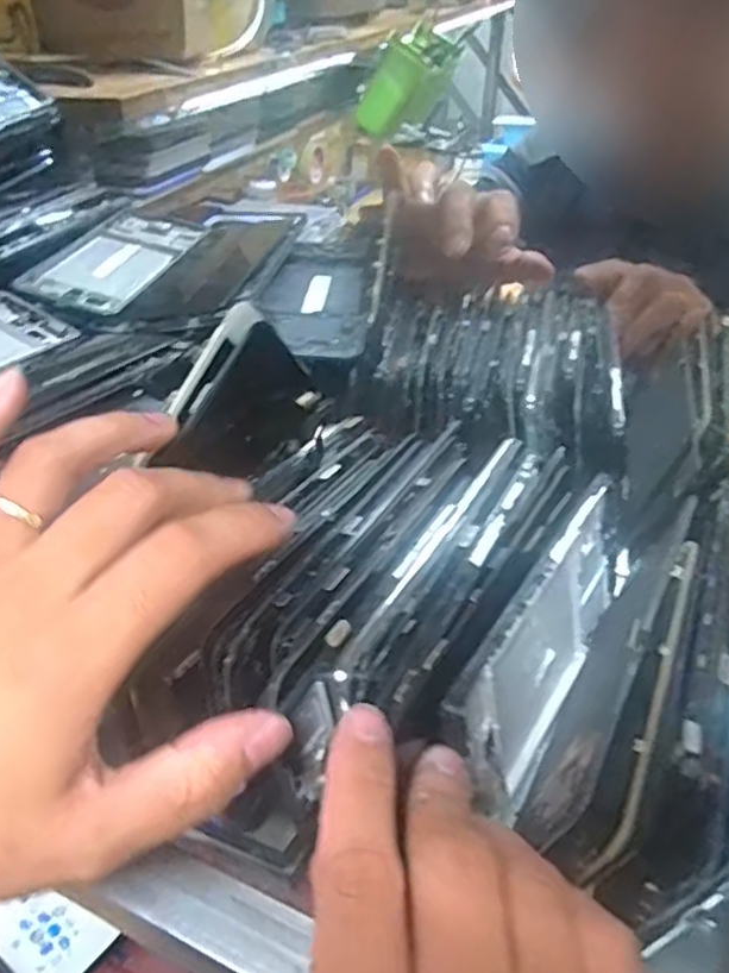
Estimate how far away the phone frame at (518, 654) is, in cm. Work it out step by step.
Opposite edges: (608, 489), (477, 798)
Physical span ≈ 13.2 cm
Span in the image = √((608 − 477)² + (798 − 489)²) = 336 px
Focal length ≈ 750 px
Distance = focal length × physical span / span in the image = 750 × 13.2 / 336 = 29.5 cm
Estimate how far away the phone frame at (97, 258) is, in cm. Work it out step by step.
Opposite edges: (13, 286), (206, 233)
Physical span ≈ 14.2 cm
Span in the image = √((206 − 13)² + (286 − 233)²) = 200 px
Distance = focal length × physical span / span in the image = 750 × 14.2 / 200 = 53.2 cm
